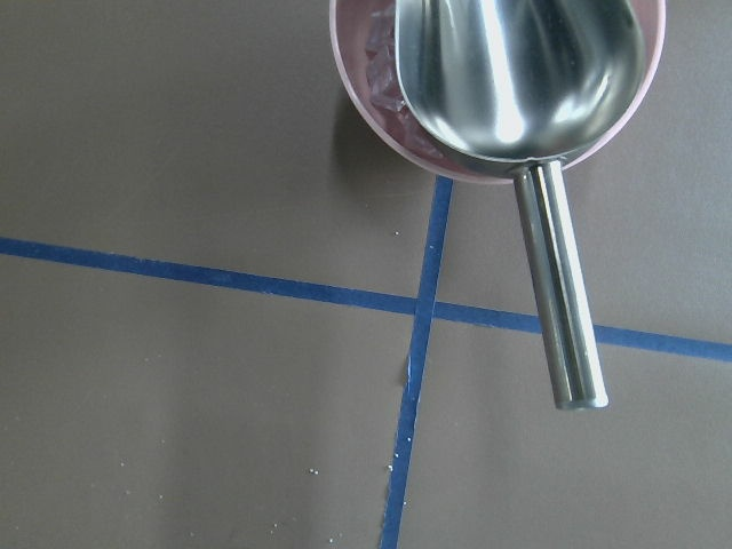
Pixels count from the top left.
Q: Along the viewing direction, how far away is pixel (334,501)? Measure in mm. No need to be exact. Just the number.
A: 311
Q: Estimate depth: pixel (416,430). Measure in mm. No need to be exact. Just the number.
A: 310
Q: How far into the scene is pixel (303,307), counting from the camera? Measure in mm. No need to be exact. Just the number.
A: 310
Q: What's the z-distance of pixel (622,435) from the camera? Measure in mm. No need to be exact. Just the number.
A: 307
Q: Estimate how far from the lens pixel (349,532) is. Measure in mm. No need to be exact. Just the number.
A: 311
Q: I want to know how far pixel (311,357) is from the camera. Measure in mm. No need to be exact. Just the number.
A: 310
